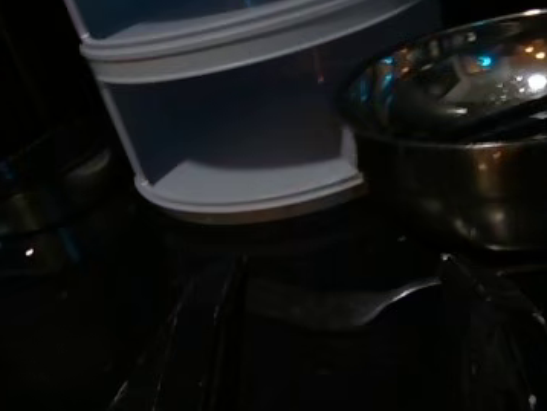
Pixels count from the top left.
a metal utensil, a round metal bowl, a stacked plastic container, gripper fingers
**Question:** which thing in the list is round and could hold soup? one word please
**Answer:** bowl

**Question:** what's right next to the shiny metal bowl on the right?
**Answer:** a stacked plastic container with white edges is just to the left of it.

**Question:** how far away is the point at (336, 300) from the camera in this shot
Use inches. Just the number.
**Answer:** 10.8

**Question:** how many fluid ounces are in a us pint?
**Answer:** 16 fluid ounces

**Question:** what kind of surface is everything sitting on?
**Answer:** it's a dark, nearly black surface in a dimly lit spot.

